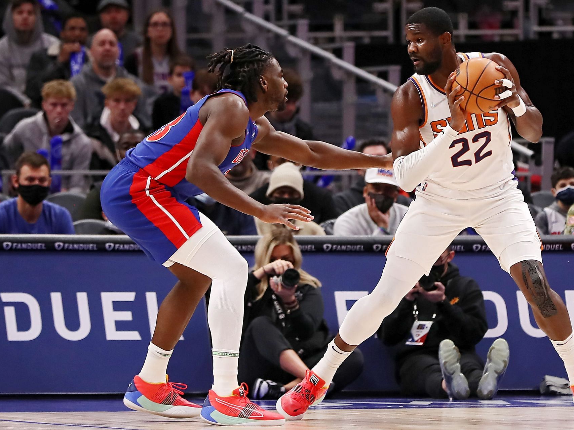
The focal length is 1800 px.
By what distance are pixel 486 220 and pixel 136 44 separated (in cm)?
1340

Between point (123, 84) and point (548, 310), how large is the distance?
31.3 ft

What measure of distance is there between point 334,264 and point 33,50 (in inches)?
369

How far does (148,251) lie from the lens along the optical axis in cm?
940

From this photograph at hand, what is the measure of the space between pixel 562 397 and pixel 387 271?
8.84ft

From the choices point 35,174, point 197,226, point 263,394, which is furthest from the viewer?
point 35,174

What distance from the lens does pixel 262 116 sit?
395 inches

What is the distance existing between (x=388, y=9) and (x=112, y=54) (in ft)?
22.3

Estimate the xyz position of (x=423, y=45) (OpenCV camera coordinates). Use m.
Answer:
(0.73, -0.91, 9.58)

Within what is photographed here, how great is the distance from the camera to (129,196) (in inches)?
361

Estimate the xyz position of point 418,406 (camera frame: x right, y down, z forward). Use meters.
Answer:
(0.80, 1.17, 10.95)

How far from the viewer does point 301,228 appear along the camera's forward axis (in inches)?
547

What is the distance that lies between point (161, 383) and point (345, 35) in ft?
53.5

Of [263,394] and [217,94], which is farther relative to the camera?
[263,394]

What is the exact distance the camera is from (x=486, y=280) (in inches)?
510

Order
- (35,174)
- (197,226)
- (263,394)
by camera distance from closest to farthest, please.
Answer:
1. (197,226)
2. (263,394)
3. (35,174)

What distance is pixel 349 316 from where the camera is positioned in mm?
9951

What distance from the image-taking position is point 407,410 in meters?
10.5

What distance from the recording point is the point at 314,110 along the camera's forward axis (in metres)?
21.1

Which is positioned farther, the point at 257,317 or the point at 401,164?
the point at 257,317

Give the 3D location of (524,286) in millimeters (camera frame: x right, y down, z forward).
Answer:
(1229, 369, 9320)

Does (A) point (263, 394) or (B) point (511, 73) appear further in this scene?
(A) point (263, 394)

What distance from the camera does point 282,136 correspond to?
10.2 meters
